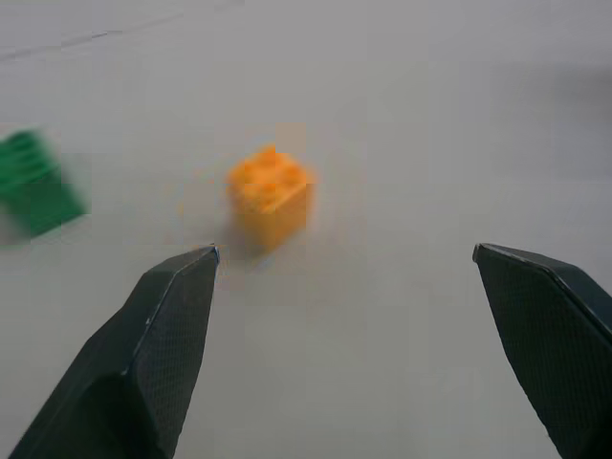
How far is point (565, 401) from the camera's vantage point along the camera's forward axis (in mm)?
66

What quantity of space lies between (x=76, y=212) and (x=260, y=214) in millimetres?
107

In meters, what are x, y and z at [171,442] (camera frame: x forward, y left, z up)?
(0.065, 0.024, -0.037)

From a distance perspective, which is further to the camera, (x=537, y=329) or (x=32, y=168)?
(x=32, y=168)

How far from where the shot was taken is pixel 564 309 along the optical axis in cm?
6.6

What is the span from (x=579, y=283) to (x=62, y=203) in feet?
0.72

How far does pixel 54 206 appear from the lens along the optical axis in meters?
0.19

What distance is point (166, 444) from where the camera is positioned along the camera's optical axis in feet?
0.21

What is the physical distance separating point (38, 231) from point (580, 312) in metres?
0.23

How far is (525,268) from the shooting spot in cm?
7.8

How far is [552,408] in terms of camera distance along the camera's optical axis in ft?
0.23

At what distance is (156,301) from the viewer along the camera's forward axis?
6.5 centimetres

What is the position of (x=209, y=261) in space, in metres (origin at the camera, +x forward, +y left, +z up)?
(0.093, 0.024, -0.008)

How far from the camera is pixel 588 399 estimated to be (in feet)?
0.20

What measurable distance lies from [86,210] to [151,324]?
0.17m

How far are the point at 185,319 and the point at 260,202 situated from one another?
10.3 cm

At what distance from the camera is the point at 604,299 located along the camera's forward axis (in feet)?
0.21

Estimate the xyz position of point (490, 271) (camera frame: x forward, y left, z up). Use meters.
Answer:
(0.093, -0.046, -0.010)

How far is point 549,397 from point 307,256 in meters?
0.13
